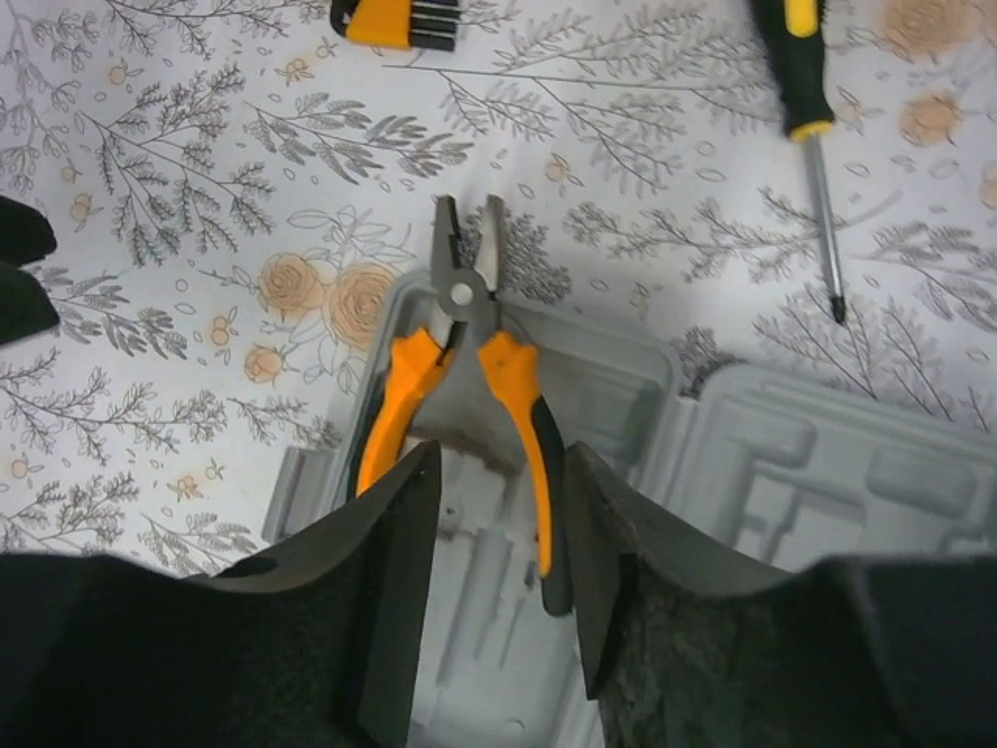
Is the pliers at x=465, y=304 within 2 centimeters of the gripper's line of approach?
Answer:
No.
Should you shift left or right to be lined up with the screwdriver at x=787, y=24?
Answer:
Right for the screwdriver at x=787, y=24.
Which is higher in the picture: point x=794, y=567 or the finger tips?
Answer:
In the picture, the finger tips appear higher than point x=794, y=567.
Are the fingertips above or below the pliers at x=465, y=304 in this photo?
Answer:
The fingertips appear below the pliers at x=465, y=304 in the photo.
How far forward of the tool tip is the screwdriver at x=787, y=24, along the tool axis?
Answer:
Roughly 164 millimeters.
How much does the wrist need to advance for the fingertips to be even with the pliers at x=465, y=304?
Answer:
92 millimeters ahead.
